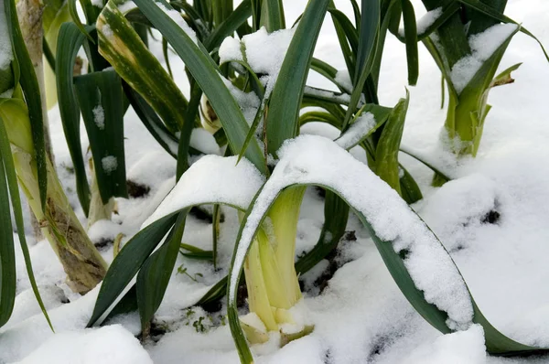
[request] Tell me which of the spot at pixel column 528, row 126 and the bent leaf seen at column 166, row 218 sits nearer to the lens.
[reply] the bent leaf seen at column 166, row 218
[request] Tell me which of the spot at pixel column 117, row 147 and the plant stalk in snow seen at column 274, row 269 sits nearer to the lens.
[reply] the plant stalk in snow seen at column 274, row 269
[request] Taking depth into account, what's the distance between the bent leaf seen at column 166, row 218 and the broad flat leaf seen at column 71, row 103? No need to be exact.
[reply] approx. 211 mm
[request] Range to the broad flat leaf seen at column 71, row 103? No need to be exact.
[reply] approx. 989 mm
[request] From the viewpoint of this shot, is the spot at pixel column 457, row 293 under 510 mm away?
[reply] no
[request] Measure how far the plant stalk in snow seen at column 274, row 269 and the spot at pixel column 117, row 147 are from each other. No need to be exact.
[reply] approx. 274 mm
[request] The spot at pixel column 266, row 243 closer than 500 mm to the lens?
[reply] no
